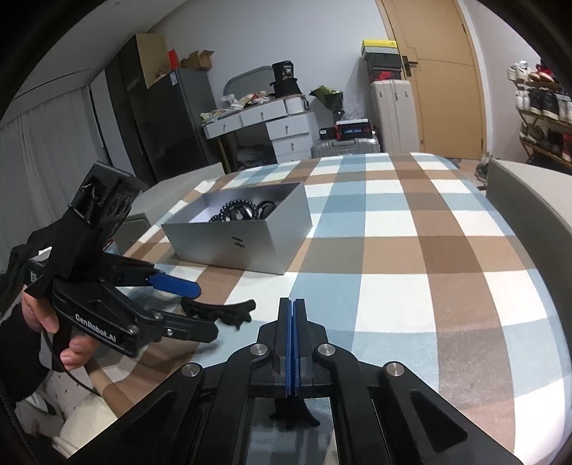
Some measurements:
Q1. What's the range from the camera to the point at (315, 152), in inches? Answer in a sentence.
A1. The point at (315, 152) sits 55.4 inches from the camera.

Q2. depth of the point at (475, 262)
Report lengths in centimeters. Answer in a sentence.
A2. The point at (475, 262) has a depth from the camera of 16.5 centimeters.

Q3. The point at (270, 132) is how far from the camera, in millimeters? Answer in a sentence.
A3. The camera sees the point at (270, 132) at a depth of 1605 millimeters.

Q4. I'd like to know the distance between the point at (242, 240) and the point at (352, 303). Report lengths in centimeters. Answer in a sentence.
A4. Measured point to point, the point at (242, 240) and the point at (352, 303) are 12.2 centimeters apart.

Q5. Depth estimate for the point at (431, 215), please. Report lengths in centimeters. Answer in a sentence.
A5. The point at (431, 215) has a depth from the camera of 24.9 centimeters.

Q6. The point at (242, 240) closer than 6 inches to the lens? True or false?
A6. false

